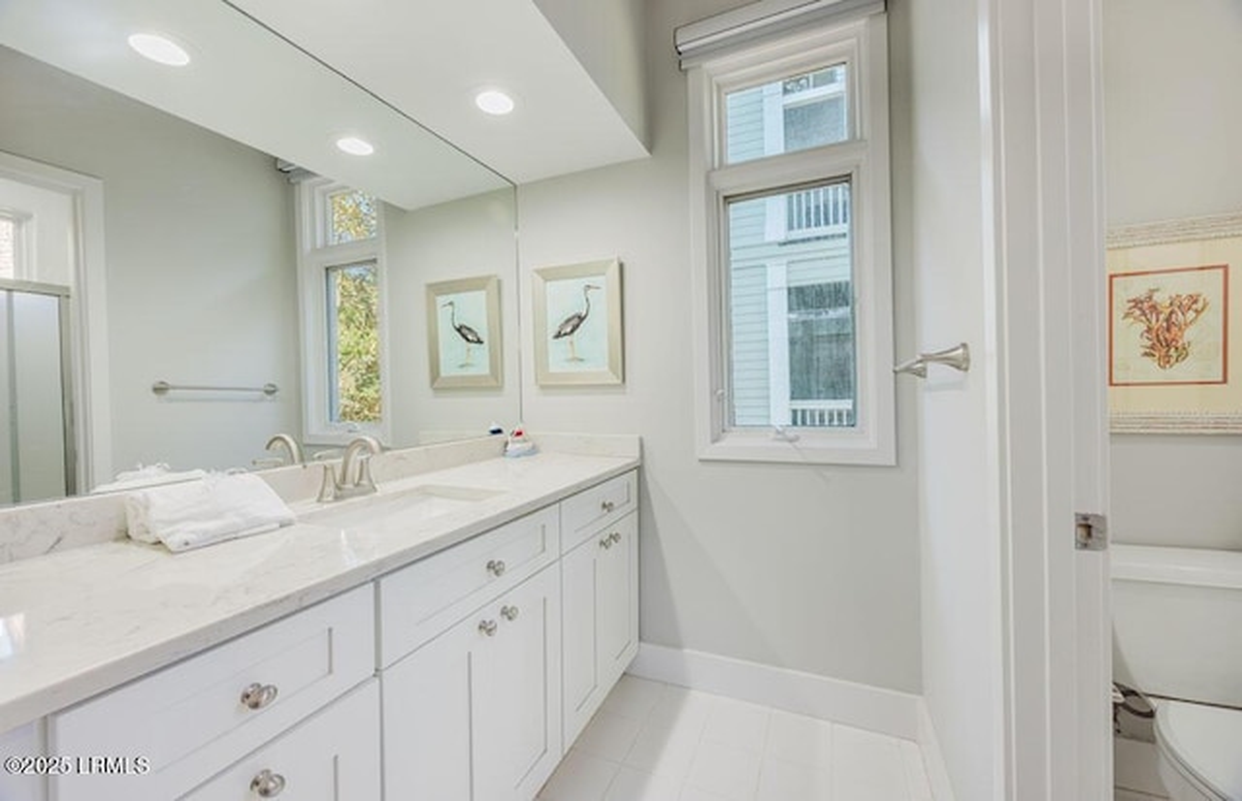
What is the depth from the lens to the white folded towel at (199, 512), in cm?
96.4
